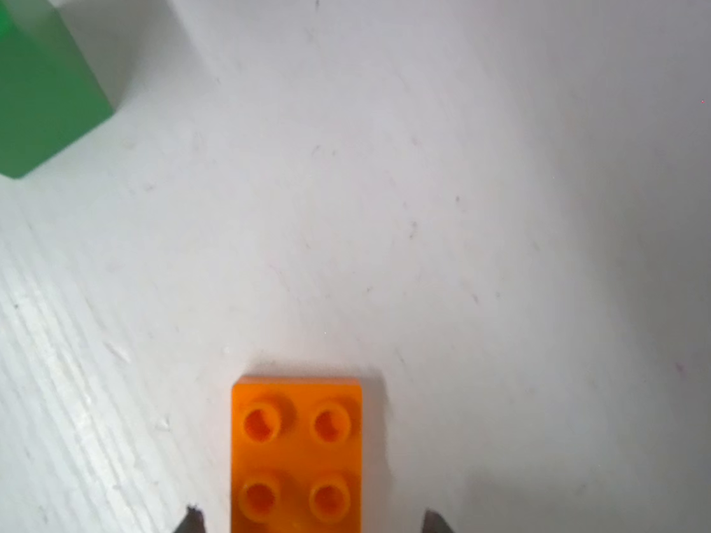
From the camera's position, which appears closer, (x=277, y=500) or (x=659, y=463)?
(x=277, y=500)

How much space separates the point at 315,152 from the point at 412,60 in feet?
0.112

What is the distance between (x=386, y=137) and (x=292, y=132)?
2.5cm

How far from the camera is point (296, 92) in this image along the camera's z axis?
0.375 feet

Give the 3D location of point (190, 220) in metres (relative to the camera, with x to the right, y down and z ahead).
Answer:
(-0.044, -0.011, 0.109)

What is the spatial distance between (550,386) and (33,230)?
142 mm

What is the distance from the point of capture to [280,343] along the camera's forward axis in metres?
0.110

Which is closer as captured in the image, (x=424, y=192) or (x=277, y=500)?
(x=277, y=500)

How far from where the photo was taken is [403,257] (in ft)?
0.379

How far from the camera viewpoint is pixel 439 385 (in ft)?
0.378

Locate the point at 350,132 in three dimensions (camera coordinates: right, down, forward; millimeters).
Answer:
(-2, -32, 116)

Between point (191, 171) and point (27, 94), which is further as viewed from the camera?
point (191, 171)

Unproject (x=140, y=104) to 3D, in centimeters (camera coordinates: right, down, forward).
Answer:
(-5.7, -4.0, 10.9)

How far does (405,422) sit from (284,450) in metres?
0.034

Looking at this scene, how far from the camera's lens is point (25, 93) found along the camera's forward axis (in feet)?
0.278

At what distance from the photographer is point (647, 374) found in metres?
0.122

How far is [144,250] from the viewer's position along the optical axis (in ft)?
0.351

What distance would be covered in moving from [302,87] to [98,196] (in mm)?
60

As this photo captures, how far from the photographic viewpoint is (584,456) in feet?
0.390

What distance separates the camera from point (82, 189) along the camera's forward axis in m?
0.106

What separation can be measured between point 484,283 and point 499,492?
0.052 m
